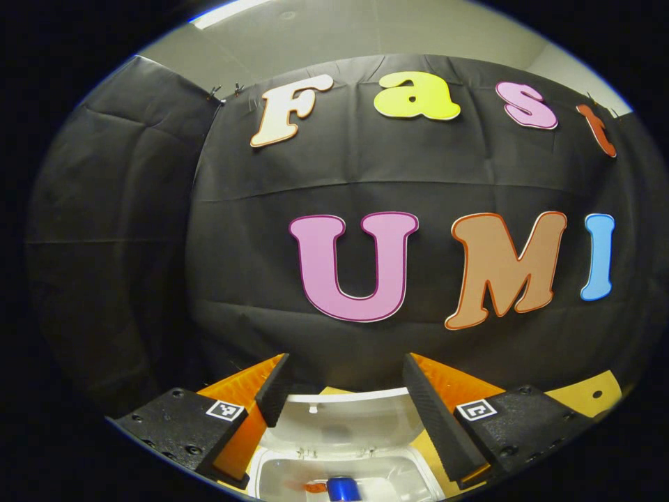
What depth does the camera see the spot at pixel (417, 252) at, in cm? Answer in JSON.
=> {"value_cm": 46.3}
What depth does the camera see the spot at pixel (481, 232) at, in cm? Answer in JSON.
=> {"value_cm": 38.6}
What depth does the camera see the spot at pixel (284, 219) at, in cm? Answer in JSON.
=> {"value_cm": 57.1}
